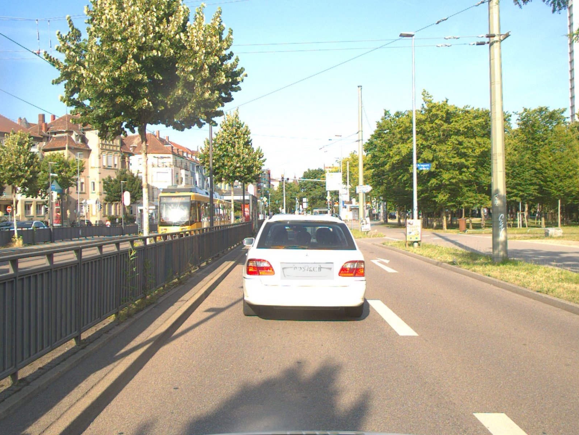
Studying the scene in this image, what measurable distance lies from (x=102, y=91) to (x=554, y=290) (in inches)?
349

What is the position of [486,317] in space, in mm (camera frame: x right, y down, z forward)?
(2965, 1427, 8838)

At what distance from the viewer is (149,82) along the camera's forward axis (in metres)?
11.7

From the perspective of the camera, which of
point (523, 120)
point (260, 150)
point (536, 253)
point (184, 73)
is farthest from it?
point (523, 120)

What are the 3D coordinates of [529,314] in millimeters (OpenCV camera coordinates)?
(3680, 1422, 9000)

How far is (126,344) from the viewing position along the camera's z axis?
6.23 m

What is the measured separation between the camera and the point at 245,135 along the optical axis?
29.4 metres

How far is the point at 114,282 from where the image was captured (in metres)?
7.18

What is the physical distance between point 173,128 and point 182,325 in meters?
5.20

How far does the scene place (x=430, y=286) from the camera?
12.2m

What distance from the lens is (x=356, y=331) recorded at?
24.8 feet

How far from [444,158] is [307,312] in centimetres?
3574

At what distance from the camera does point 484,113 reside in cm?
4456

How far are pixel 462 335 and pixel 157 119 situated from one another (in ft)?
23.6

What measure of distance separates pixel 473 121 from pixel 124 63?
35.1m

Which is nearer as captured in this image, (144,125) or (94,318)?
(94,318)

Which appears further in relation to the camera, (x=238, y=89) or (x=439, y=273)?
(x=439, y=273)

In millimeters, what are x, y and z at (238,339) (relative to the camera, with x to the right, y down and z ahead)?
(-622, 1412, 7141)

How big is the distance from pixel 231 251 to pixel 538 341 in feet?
51.9

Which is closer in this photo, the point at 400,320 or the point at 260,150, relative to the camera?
the point at 400,320

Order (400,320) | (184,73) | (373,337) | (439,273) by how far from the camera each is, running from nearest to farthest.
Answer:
(373,337) → (400,320) → (184,73) → (439,273)

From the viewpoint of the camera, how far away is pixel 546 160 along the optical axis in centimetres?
4441

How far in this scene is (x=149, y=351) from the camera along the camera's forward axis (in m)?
6.17
